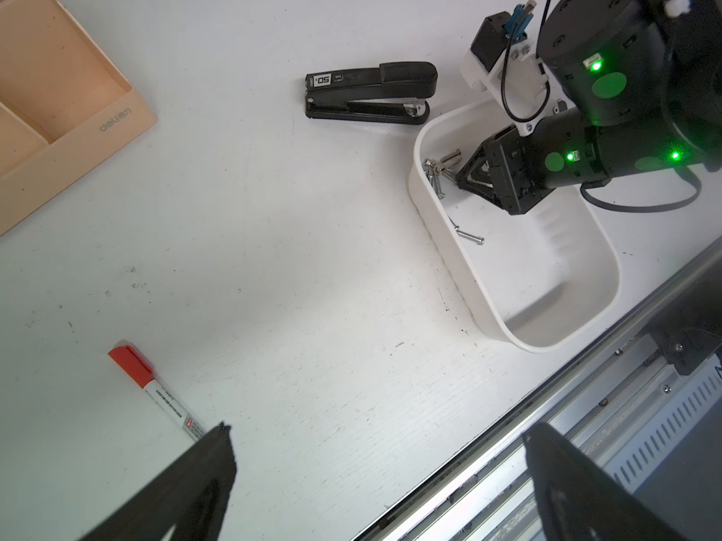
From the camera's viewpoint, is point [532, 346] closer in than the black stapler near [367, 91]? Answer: yes
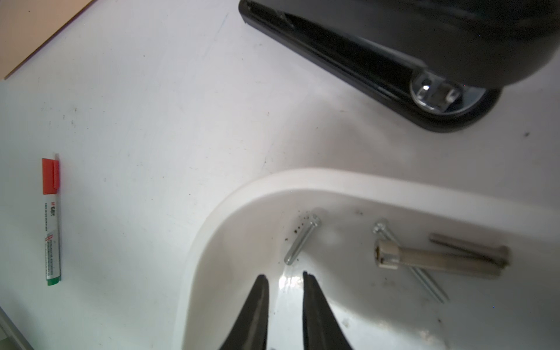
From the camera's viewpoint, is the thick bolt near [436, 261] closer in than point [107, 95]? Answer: yes
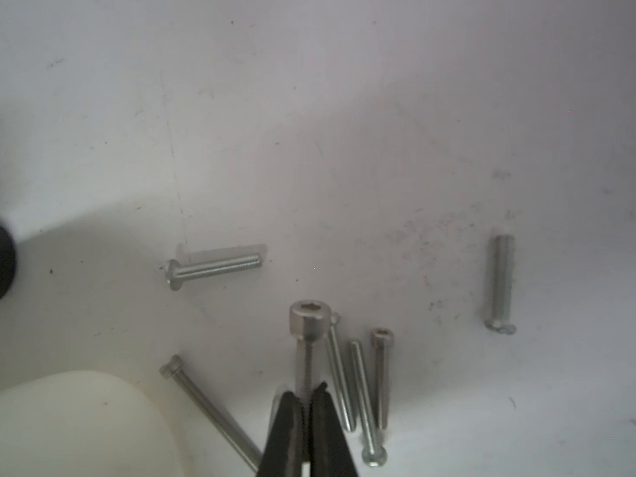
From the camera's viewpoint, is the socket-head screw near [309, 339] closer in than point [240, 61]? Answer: yes
